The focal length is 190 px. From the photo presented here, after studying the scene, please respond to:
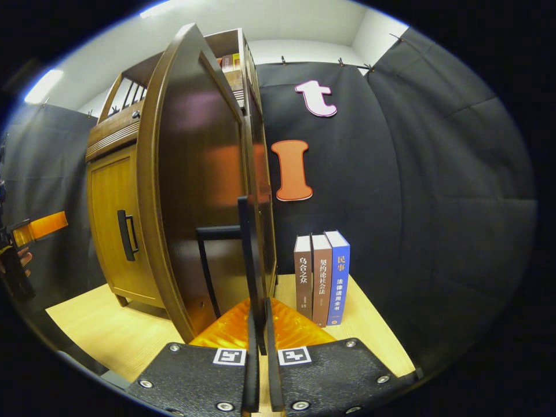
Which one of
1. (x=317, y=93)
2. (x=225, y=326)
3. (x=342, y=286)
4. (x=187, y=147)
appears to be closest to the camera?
(x=225, y=326)

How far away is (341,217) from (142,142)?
2.333 feet

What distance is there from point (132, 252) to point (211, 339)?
0.351 meters

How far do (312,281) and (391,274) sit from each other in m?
0.713

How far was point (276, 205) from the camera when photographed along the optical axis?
70.0 cm

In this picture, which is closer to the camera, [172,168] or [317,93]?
[172,168]

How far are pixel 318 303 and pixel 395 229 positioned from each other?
2.066 ft

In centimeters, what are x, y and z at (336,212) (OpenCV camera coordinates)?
(22.9, 1.6, 70.1)

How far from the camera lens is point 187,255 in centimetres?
11.2

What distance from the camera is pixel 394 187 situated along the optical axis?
70.6 centimetres

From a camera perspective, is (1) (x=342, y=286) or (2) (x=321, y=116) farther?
(2) (x=321, y=116)

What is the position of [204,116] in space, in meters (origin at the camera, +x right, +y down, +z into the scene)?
(-0.065, -0.098, 0.142)

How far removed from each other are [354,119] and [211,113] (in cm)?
74.0

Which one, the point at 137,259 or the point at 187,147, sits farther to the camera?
the point at 137,259

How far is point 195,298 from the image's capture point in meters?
0.110

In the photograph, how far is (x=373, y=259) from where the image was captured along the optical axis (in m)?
0.727

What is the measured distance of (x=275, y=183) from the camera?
693 millimetres

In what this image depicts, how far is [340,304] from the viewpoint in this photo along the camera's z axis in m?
0.295

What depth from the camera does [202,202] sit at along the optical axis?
0.143 m

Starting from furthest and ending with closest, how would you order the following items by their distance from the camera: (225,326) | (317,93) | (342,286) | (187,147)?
(317,93)
(342,286)
(187,147)
(225,326)

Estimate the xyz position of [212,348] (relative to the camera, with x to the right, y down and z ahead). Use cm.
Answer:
(-2.8, 7.5, 5.8)

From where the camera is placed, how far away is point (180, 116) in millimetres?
103

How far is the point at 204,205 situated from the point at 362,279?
0.836 metres
